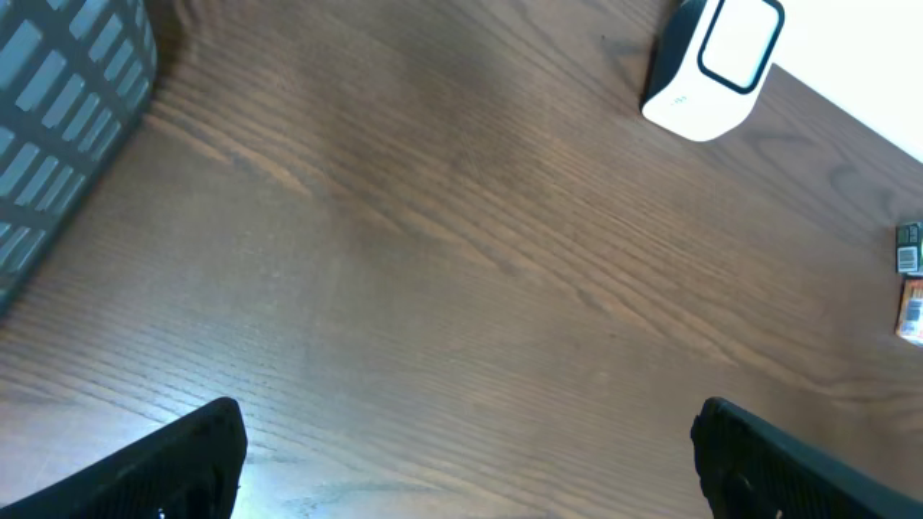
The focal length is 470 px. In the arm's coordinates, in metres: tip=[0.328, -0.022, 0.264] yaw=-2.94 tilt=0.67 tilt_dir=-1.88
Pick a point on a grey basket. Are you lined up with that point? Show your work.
Grey basket: at (78, 51)
Spot straight below the gripper: (331, 343)
Offset right in the image ≈ -0.124 m
Offset up in the image ≈ 0.134 m
Image right, in the arm's axes = (cos(yaw), sin(yaw)) = (cos(-2.94), sin(-2.94)) = (-0.980, -0.200)
Image up, in the arm's axes = (-sin(yaw), cos(yaw)) = (0.200, -0.980)
Move = offset right × image right + offset up × image up = -0.124 × (-0.980, -0.200) + 0.134 × (0.200, -0.980) = (0.148, -0.107) m
Target = tip + move = (0.328, -0.022) + (0.148, -0.107) = (0.476, -0.129) m
Distance to move = √(0.148² + (-0.107)²) = 0.183 m
Lined up (within 0.02 m)? 0.183 ≥ 0.02, so no
